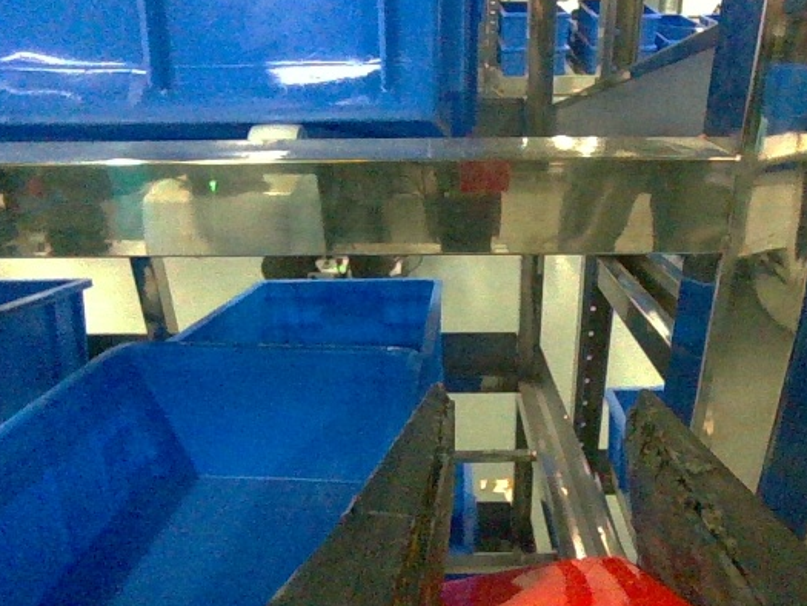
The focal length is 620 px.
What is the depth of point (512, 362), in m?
1.02
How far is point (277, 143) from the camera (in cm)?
24.2
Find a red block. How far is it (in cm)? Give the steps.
Location: (572, 600)
Endpoints: (440, 596), (680, 596)
Apparent size = 680 − 440 = 240 px
True size ≈ 2.9 cm
Distance from the camera = focal length × true size / apparent size = 620 × 2.9 / 240 = 7.5 cm
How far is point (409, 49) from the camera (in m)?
0.27
